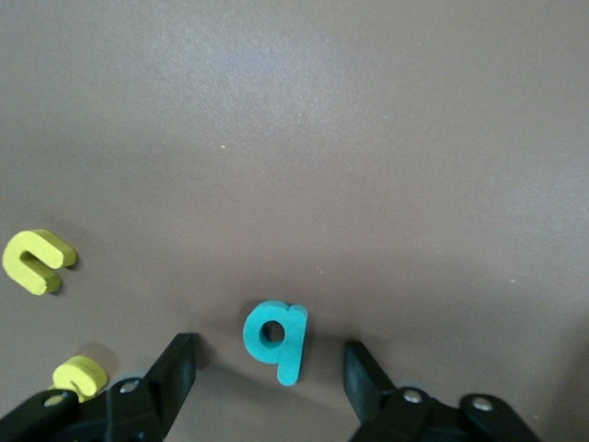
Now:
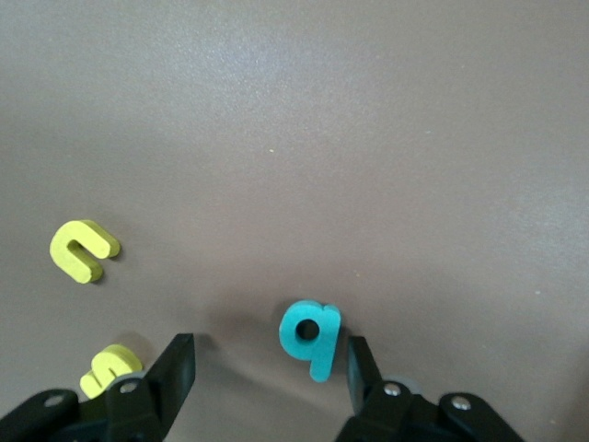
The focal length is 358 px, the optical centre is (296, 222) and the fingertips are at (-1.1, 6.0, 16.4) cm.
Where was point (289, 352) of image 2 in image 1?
[255, 356]
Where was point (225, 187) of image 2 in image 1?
[178, 187]
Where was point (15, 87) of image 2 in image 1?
out of view
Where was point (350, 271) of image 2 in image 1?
[313, 268]
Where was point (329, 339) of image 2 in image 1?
[296, 341]
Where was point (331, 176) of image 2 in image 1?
[288, 170]
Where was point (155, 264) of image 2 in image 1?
[112, 271]
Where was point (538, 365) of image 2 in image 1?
[518, 357]
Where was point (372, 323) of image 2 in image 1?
[339, 322]
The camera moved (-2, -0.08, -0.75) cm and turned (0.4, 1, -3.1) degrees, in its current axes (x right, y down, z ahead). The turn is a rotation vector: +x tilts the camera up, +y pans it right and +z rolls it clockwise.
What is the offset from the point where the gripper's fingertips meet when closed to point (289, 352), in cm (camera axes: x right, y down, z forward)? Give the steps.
In image 1: (255, 356)
Lens distortion: small
With the camera's turn undone = (255, 356) rotated by (-0.4, -1, 3.1) degrees = (241, 357)
Parallax in x = 241 - 289 = -48 px
Pixels from centre = 241 - 296 = -55 px
Depth = (focal length * move right - pixels from centre * move ahead) / parallax = (358 * (-2) - (-55) * (-0.75)) / (-48) = (-716 - 41.25) / (-48) = -757.25 / (-48) = 15.8 cm
Right of the camera = (x - centre x) * depth / focal length = (289 - 296) * 15.8 / 358 = -0.3 cm
Down from the camera = (y - centre y) * depth / focal length = (352 - 222) * 15.8 / 358 = 5.7 cm
Offset = (right, down, depth) - fingertips = (-0.3, 5.7, 15.8) - (-1.1, 6.0, 16.4) = (0.8, -0.3, -0.6) cm
Would the fingertips close on that exact spot? yes
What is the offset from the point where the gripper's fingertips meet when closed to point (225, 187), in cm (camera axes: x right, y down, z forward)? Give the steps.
In image 1: (178, 187)
Lens distortion: small
With the camera's turn undone = (178, 187) rotated by (-0.4, -1, 3.1) degrees = (173, 183)
Parallax in x = 173 - 225 = -52 px
Pixels from centre = 173 - 296 = -123 px
Depth = (focal length * move right - pixels from centre * move ahead) / parallax = (358 * (-2) - (-123) * (-0.75)) / (-52) = (-716 - 92.25) / (-52) = -808.25 / (-52) = 15.5 cm
Right of the camera = (x - centre x) * depth / focal length = (225 - 296) * 15.5 / 358 = -3.1 cm
Down from the camera = (y - centre y) * depth / focal length = (187 - 222) * 15.5 / 358 = -1.5 cm
Offset = (right, down, depth) - fingertips = (-3.1, -1.5, 15.5) - (-1.1, 6.0, 16.4) = (-2.0, -7.5, -0.9) cm
Would the fingertips close on that exact spot? no
